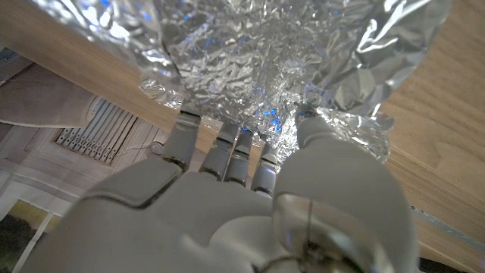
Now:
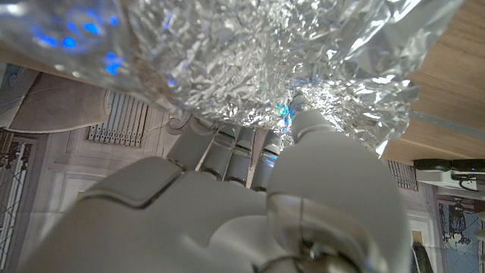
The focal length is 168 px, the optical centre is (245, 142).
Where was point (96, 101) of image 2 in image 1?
[81, 105]
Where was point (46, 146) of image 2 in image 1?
[3, 139]
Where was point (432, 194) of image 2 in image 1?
out of view
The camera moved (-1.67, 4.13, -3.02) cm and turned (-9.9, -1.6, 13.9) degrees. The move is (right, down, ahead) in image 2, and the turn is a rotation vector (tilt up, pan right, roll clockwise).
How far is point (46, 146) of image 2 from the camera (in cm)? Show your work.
In image 1: (3, 139)
Lens distortion: small
Corrected for the turn = (3, 139) rotated by (9.9, 1.6, -13.9) degrees = (22, 166)
Parallax in x = 22 - 46 = -24 px
Pixels from centre = 22 - 245 = -223 px
Depth = (focal length * move right - pixels from centre * move ahead) / parallax = (168 * (-1.67) - (-223) * (-3.02)) / (-24) = (-280.56 - 673.46) / (-24) = -954.02 / (-24) = 39.8 cm
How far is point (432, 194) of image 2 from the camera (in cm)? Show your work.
In image 1: out of view, so can't triangulate
Depth ~ 55.8 cm
